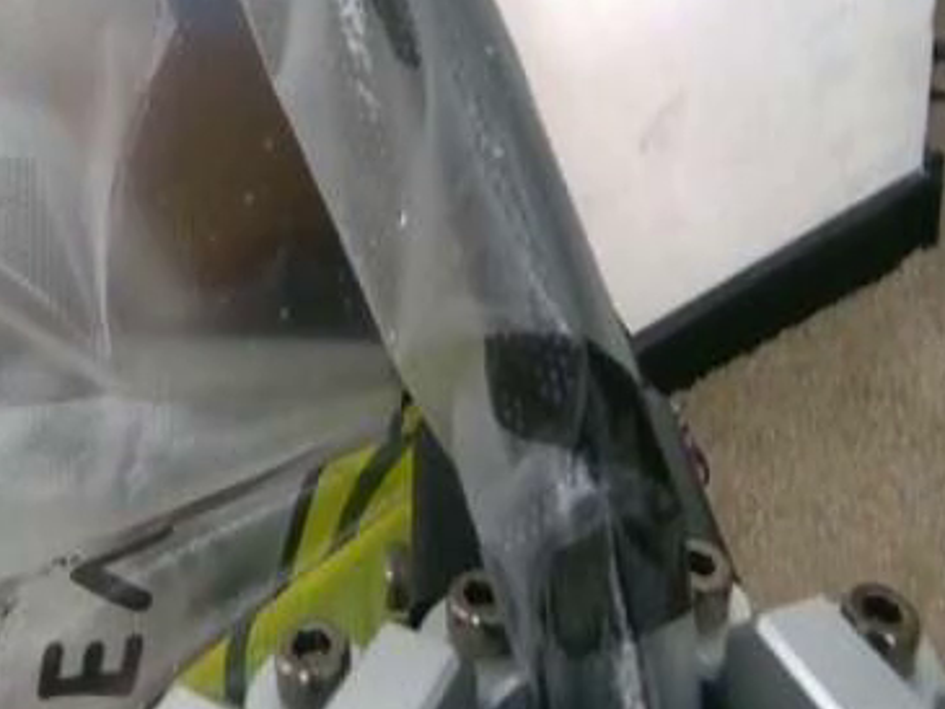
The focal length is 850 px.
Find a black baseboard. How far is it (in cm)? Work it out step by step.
Position in the image: (837, 260)
Endpoints: (783, 249), (819, 309)
Apparent size = √((819 - 783)² + (309 - 249)²) = 70 px
Physical size ≈ 4.8 cm
Depth = focal length × physical size / apparent size = 850 × 4.8 / 70 = 58.3 cm
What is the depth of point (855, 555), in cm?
47.1
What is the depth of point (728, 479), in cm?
52.0
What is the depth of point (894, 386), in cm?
51.7
